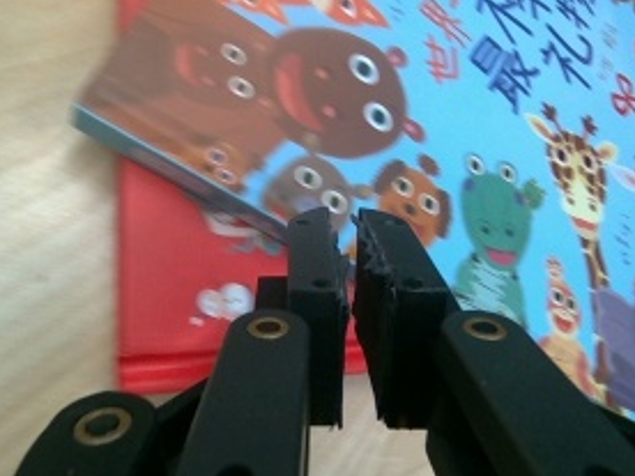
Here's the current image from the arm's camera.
<question>how far away is pixel (x=608, y=54) from pixel (x=350, y=412)
Use inches.</question>
<answer>7.6</answer>
<question>If you measured straight from pixel (x=631, y=171) to pixel (x=24, y=449) with a ruler, what would you get? Use inches.</question>
<answer>9.0</answer>
<question>Taking depth into account, what's the distance between pixel (x=171, y=5) and pixel (x=346, y=196)? Use inches.</question>
<answer>2.7</answer>
<question>Compute the depth of pixel (x=608, y=54) in camera coordinates. Use inches.</question>
<answer>8.8</answer>
